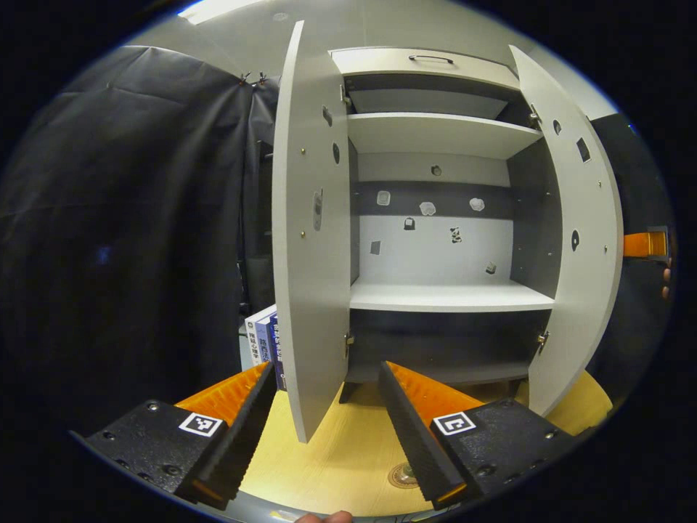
[INFO] lens-to-pixel [233, 121] distance: 25.1 in
[INFO] depth reading for the white cabinet at pixel [444, 294]: 19.3 in
[INFO] depth at pixel [514, 354]: 18.2 in
